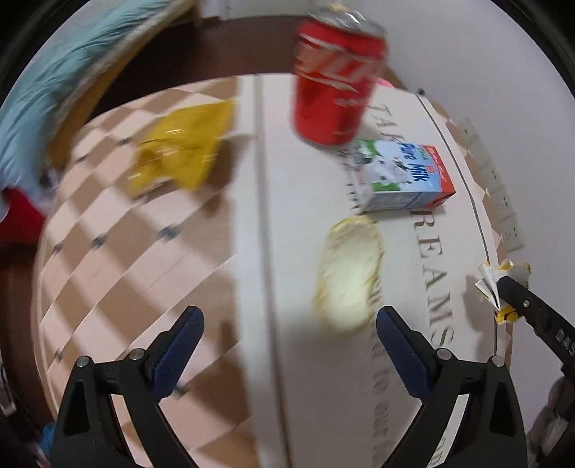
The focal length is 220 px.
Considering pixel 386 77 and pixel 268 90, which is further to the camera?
pixel 386 77

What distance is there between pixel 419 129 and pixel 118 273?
1.189 ft

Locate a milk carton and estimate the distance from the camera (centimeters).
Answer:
(403,176), 15.0 centimeters

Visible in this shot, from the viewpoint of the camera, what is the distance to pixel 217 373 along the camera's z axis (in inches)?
5.29

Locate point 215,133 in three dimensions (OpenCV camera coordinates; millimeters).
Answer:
(-57, -86, 148)

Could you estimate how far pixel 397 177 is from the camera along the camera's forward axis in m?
0.150

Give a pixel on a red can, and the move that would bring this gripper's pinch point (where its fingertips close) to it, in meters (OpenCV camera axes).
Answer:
(334,79), offset (0.032, -0.150, -0.010)

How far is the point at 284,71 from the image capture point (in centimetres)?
87.1

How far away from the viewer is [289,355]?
14.2 cm

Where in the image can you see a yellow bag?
(183,148)

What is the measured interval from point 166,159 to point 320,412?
0.222 meters

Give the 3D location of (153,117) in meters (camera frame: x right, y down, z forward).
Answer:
(-0.166, -0.154, 0.198)

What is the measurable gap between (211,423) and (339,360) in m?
0.114

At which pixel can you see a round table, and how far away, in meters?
(288, 252), 0.163 meters

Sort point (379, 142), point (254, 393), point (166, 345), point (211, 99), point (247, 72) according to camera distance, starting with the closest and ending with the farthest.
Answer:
point (166, 345)
point (254, 393)
point (379, 142)
point (211, 99)
point (247, 72)

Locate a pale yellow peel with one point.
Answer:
[349,274]

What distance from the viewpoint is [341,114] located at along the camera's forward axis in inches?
6.04

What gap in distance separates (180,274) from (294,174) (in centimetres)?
12.3

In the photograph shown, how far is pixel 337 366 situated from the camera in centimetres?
14.1

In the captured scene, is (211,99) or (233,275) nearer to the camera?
(233,275)

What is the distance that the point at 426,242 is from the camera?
0.172 meters

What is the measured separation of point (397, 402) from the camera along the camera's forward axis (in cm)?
13.2
